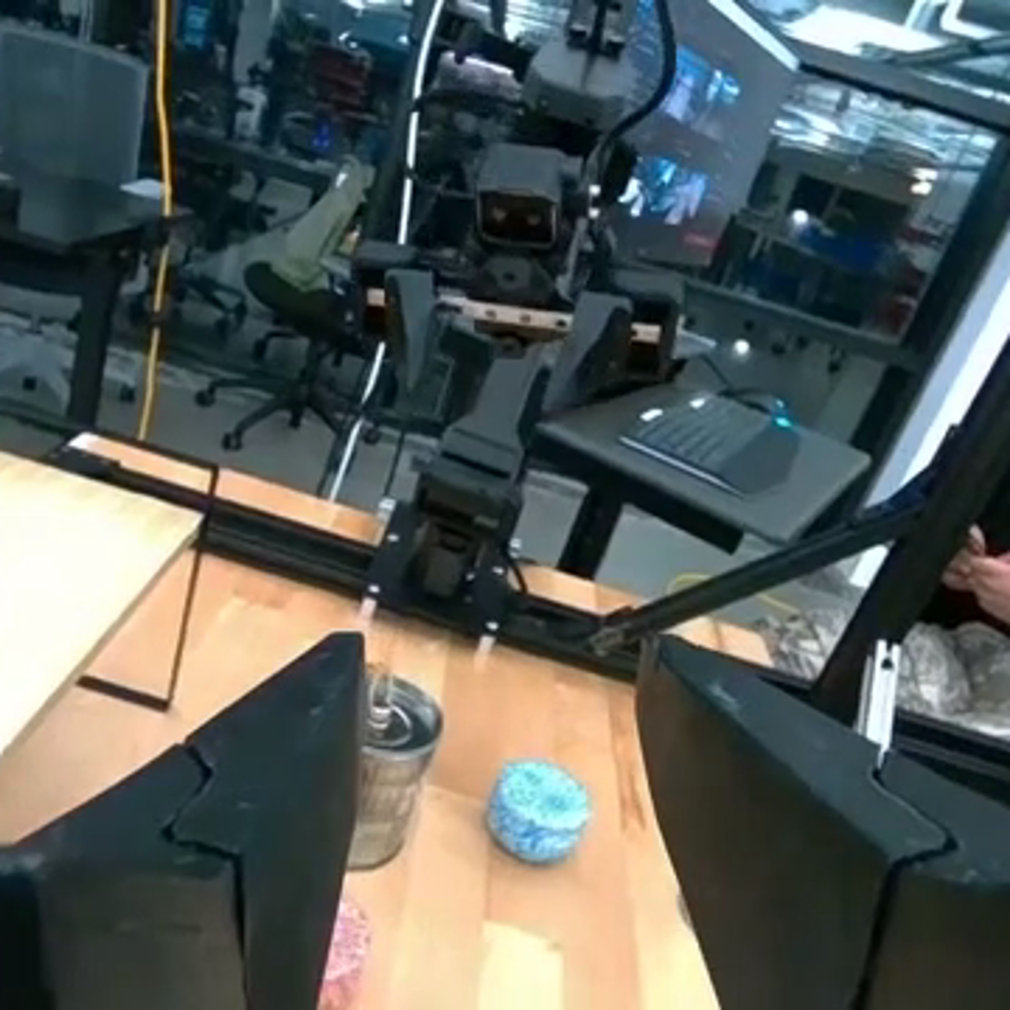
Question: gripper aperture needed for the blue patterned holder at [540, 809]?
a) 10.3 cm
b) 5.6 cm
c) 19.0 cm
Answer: b

